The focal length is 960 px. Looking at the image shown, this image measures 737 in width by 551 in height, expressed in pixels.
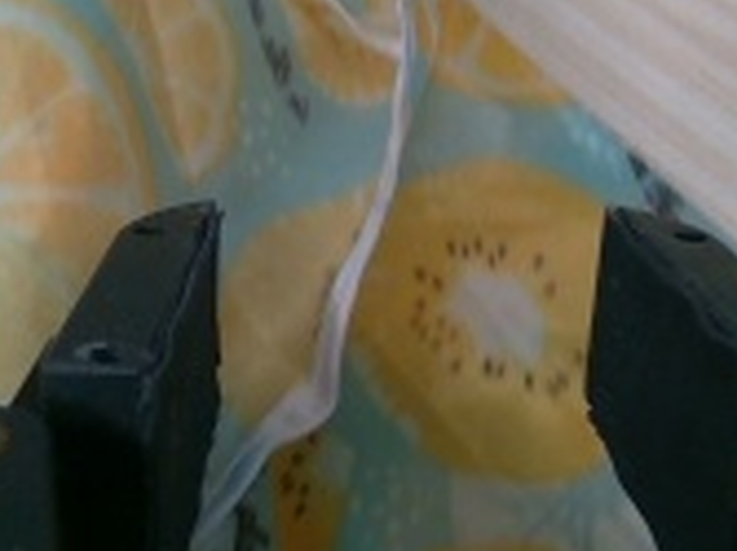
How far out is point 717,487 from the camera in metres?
0.078

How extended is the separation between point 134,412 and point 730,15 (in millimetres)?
141

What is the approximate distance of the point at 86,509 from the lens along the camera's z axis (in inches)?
2.84

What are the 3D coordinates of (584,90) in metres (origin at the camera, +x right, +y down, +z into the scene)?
(0.037, -0.032, 0.166)

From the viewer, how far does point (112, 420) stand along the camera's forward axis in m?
0.070

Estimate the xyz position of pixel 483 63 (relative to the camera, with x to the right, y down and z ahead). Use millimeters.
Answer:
(20, -37, 168)

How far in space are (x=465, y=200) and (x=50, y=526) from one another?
0.367 feet

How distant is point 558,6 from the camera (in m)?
0.171

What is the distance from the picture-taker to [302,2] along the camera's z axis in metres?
0.170

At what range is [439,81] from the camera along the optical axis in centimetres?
16.8

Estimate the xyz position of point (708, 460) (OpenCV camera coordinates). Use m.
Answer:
(0.027, 0.015, 0.080)

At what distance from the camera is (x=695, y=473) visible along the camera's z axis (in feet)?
0.270

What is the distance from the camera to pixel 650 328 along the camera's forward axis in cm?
9.1

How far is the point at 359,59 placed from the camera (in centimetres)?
16.7
